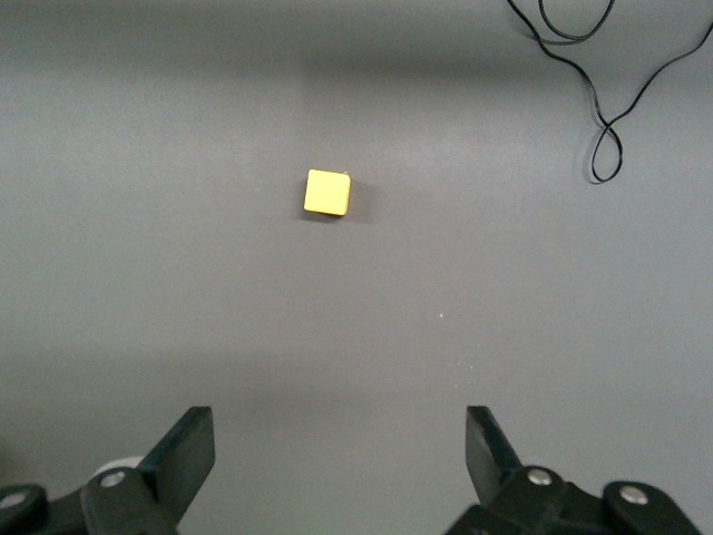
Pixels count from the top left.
Estimate how far from the lens point 183,433 is. Use inches.
5.1 inches

What depth would a depth sensor at the camera report for point 7,153 (inches)?
23.1 inches

the camera and point 350,237 more than 10 inches apart?
yes

Report the depth value at point 461,346. Use inches.
23.7 inches

Quick one: point 693,255 nearer the lens than point 164,516?
no

What depth does the camera see point 173,232 at (inches)?
23.3 inches

